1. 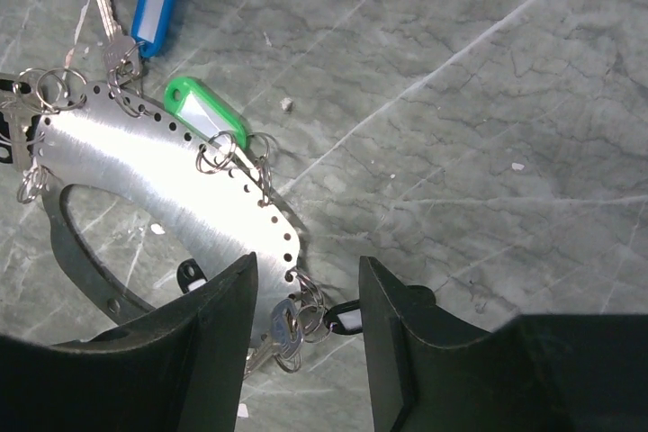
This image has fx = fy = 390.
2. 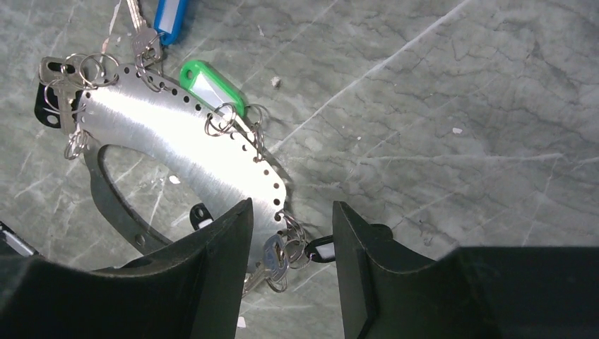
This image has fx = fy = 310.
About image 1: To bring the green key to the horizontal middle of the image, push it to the right.
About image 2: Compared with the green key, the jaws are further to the right in the image.
